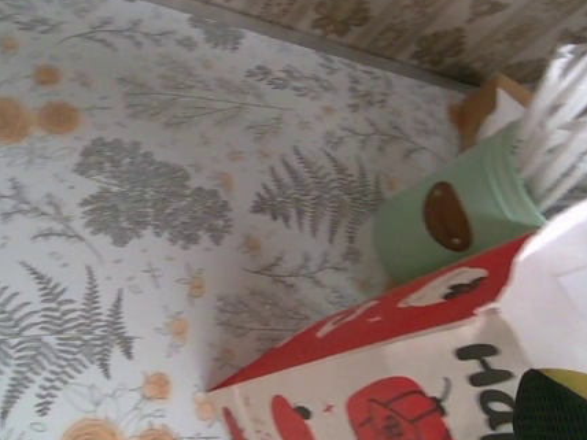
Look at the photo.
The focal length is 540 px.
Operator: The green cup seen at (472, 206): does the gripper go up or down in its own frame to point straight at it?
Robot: Down
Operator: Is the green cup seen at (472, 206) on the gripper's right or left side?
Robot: Right
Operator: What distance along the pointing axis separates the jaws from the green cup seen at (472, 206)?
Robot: Around 29.3 cm
